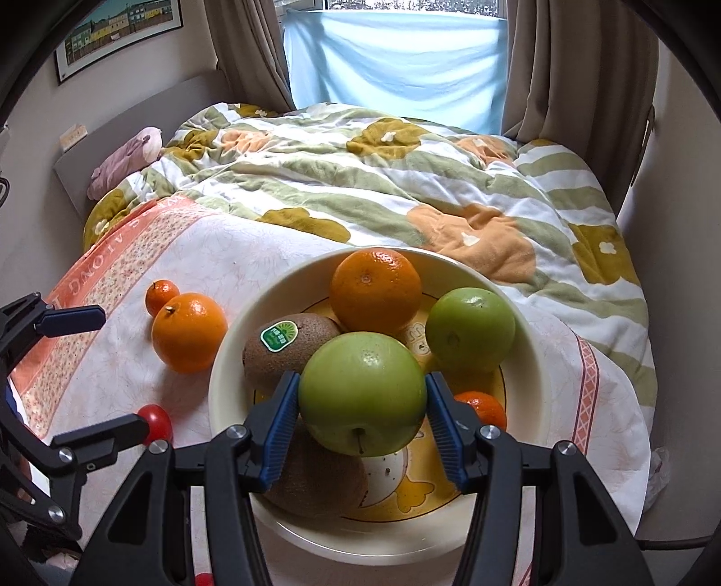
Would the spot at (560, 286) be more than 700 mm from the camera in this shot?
No

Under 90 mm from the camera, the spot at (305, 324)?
No

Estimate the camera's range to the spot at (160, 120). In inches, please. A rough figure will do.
33 in

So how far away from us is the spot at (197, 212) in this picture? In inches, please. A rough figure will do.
13 in

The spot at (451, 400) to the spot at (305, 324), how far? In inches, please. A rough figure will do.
4 in

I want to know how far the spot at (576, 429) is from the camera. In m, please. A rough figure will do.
0.14 m

